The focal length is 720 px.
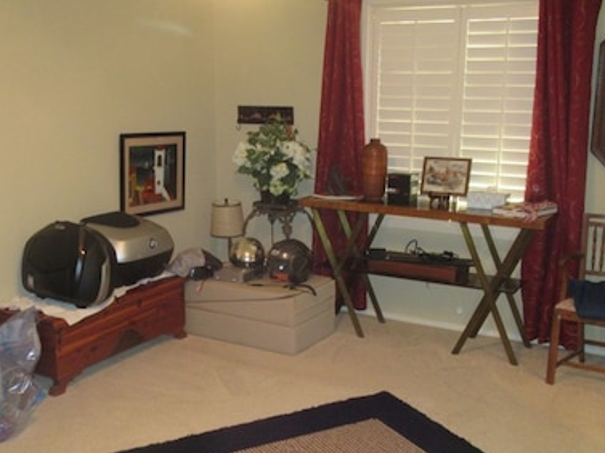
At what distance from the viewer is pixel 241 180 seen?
5.30m

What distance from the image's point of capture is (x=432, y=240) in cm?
476

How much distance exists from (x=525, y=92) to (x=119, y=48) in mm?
2459

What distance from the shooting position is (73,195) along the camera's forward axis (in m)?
4.25

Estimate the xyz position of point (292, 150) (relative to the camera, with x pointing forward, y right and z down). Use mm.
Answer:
(4663, -64, -486)

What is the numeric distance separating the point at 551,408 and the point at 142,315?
2.27 metres

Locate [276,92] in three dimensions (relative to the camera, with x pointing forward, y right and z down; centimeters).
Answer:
(509, -18, -93)

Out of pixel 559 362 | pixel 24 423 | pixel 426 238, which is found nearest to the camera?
pixel 24 423

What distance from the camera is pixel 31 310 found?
3.67m

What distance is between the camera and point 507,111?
4.41 metres

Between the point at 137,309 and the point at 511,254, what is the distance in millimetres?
2150

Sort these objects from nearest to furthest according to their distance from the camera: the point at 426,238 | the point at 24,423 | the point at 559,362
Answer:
1. the point at 24,423
2. the point at 559,362
3. the point at 426,238

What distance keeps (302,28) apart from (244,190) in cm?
121

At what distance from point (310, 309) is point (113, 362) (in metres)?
1.21

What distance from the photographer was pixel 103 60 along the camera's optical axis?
436 centimetres

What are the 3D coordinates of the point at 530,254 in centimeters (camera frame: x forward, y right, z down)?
(431, 135, 17)

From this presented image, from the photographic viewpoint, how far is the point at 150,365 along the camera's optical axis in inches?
159

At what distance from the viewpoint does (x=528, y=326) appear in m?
4.40

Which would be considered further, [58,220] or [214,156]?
[214,156]

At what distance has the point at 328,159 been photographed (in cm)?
485

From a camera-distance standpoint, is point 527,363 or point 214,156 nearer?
point 527,363

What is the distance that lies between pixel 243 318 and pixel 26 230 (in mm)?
1349

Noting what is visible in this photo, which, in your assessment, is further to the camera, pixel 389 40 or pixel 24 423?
pixel 389 40
